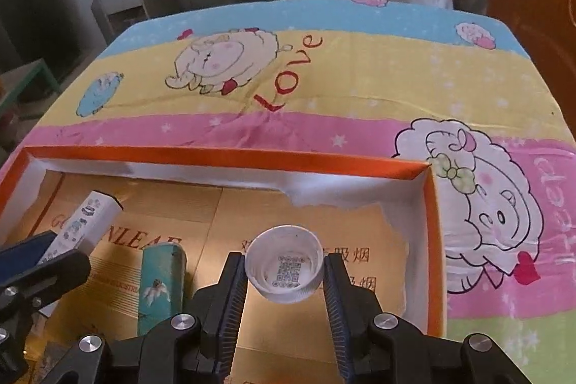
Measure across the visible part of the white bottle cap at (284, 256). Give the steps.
Real size ≈ 3.2 cm
Edges: (284, 225), (284, 304)
Apparent size = 304 − 225 = 79 px
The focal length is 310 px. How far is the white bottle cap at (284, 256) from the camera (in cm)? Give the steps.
Depth = focal length × real size ÷ apparent size = 310 × 3.2 ÷ 79 = 12.6 cm
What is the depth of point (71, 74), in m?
2.02
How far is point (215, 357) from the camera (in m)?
0.07
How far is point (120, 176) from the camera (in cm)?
19.4
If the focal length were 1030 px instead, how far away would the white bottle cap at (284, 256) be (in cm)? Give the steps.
Depth = focal length × real size ÷ apparent size = 1030 × 3.2 ÷ 79 = 41.7 cm
